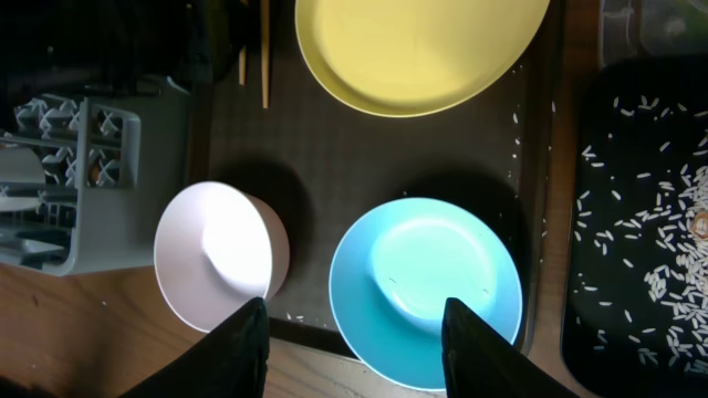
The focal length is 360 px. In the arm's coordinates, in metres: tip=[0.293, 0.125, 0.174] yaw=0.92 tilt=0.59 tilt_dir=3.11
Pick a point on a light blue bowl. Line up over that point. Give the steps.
Light blue bowl: pixel (422, 254)
Where the gripper would land: (440, 256)
Error right in the image ≈ -0.013 m
Error up in the image ≈ 0.001 m
Image right, in the arm's axes = (cos(yaw), sin(yaw)) = (cos(0.92), sin(0.92)) = (0.606, 0.796)
Image up, in the arm's axes = (-sin(yaw), cos(yaw)) = (-0.796, 0.606)
Move = error right × image right + error up × image up = -0.013 × (0.606, 0.796) + 0.001 × (-0.796, 0.606) = (-0.009, -0.010) m
Target = tip + move = (0.293, 0.125) + (-0.009, -0.010) = (0.284, 0.115) m
Length of the move = √((-0.009)² + (-0.010)²) = 0.013 m
Already lined up (within 0.02 m)? 0.013 < 0.02, so yes
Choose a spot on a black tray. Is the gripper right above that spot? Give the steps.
Black tray: pixel (325, 159)
Where the gripper would land: (440, 256)
Error right in the image ≈ -0.093 m
Error up in the image ≈ 0.075 m
Image right, in the arm's axes = (cos(yaw), sin(yaw)) = (cos(0.92), sin(0.92)) = (0.606, 0.796)
Image up, in the arm's axes = (-sin(yaw), cos(yaw)) = (-0.796, 0.606)
Move = error right × image right + error up × image up = -0.093 × (0.606, 0.796) + 0.075 × (-0.796, 0.606) = (-0.116, -0.029) m
Target = tip + move = (0.293, 0.125) + (-0.116, -0.029) = (0.177, 0.096) m
Length of the move = √((-0.116)² + (-0.029)²) = 0.120 m
Lined up (within 0.02 m)? 0.120 ≥ 0.02, so no
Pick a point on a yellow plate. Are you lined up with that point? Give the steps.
Yellow plate: pixel (404, 55)
Where the gripper would land: (440, 256)
Error right in the image ≈ -0.025 m
Error up in the image ≈ 0.152 m
Image right, in the arm's axes = (cos(yaw), sin(yaw)) = (cos(0.92), sin(0.92)) = (0.606, 0.796)
Image up, in the arm's axes = (-sin(yaw), cos(yaw)) = (-0.796, 0.606)
Move = error right × image right + error up × image up = -0.025 × (0.606, 0.796) + 0.152 × (-0.796, 0.606) = (-0.136, 0.072) m
Target = tip + move = (0.293, 0.125) + (-0.136, 0.072) = (0.157, 0.197) m
Length of the move = √((-0.136)² + 0.072²) = 0.154 m
Lined up (within 0.02 m)? 0.154 ≥ 0.02, so no
